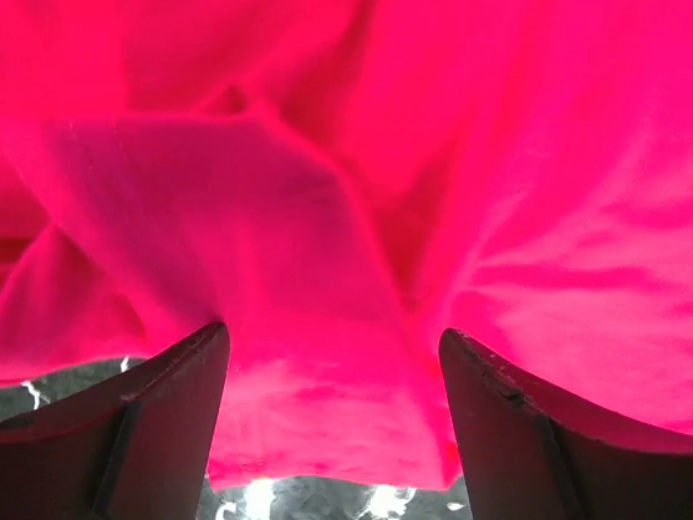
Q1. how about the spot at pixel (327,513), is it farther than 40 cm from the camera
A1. nope

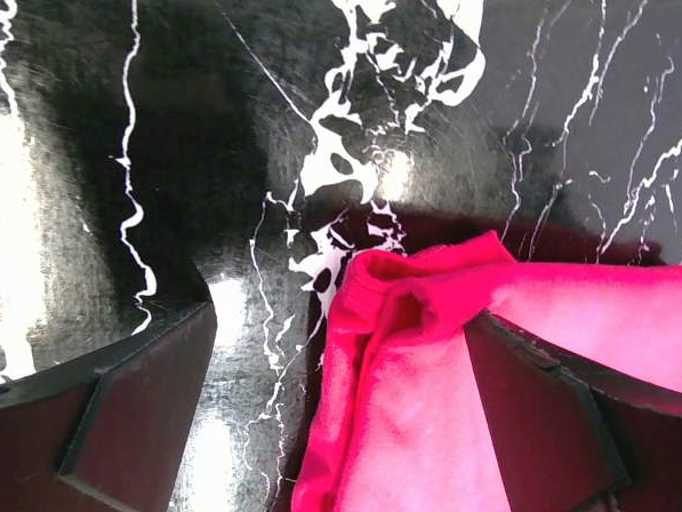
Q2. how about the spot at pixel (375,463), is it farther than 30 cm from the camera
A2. nope

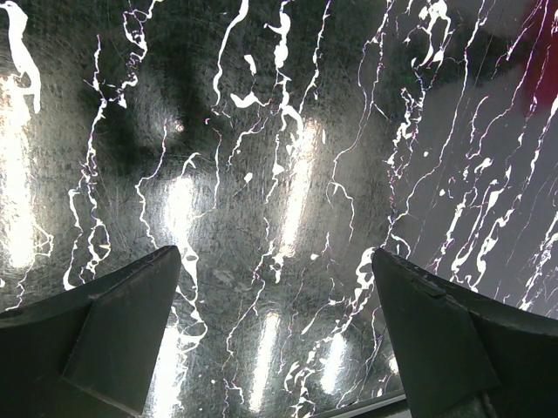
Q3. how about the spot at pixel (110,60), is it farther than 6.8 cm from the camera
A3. yep

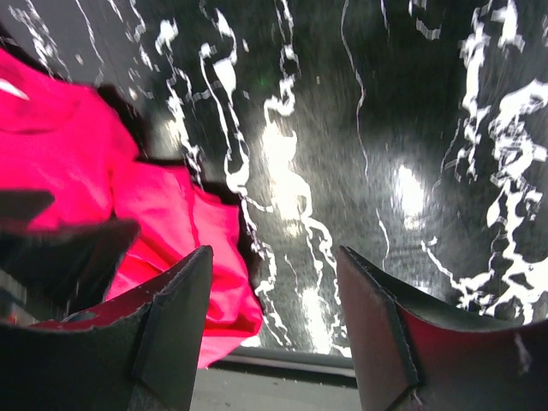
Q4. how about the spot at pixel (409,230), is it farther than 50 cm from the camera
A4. nope

